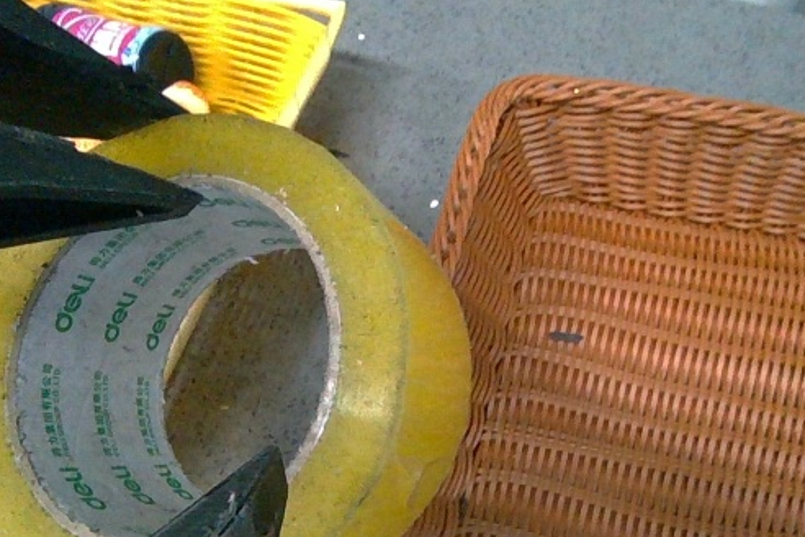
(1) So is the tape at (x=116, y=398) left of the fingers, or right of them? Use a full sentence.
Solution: In this image, the tape at (x=116, y=398) sits on the gripper's left.
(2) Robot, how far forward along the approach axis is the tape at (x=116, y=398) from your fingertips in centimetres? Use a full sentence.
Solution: The approach-axis offset between the TCP and the tape at (x=116, y=398) is 5.9 cm.
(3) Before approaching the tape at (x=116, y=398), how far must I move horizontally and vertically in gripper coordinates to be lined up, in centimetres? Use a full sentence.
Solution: In the tool frame, pointing the fingers straight at the tape at (x=116, y=398) calls for a shift of 10.5 cm to the left and 3.3 cm down.
